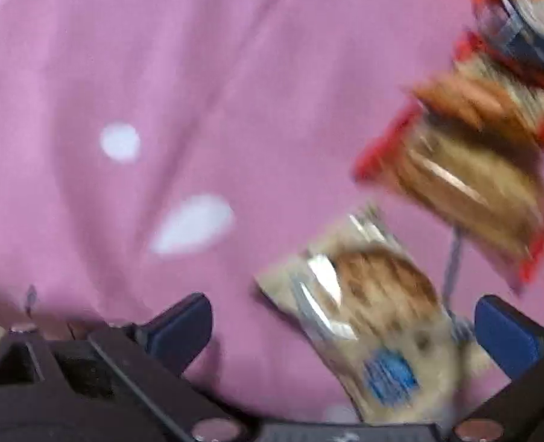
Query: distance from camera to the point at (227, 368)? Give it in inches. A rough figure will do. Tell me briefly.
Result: The point at (227, 368) is at a depth of 7 in.
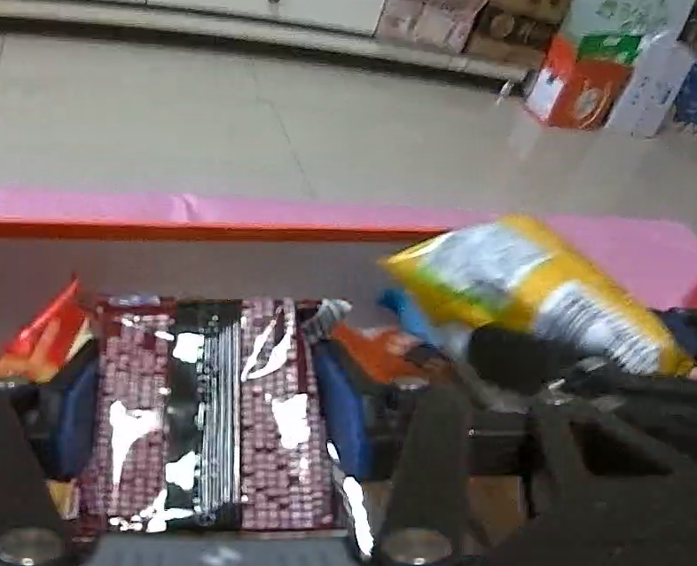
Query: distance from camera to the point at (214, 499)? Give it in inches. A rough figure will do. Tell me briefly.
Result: The point at (214, 499) is at a depth of 5 in.
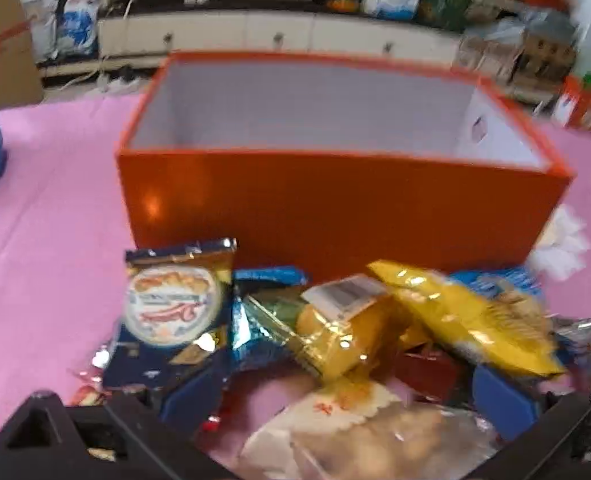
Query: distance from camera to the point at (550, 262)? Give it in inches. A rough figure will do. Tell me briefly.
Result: The point at (550, 262) is at a depth of 13 in.
